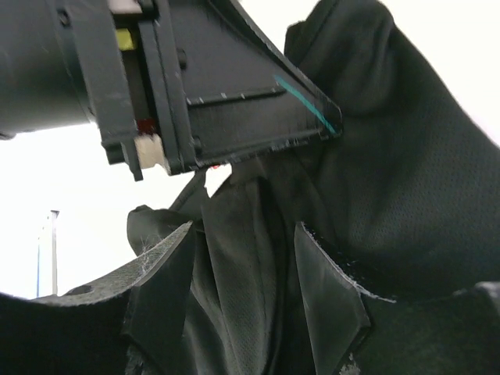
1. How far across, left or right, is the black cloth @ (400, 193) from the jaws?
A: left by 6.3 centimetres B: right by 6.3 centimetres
B
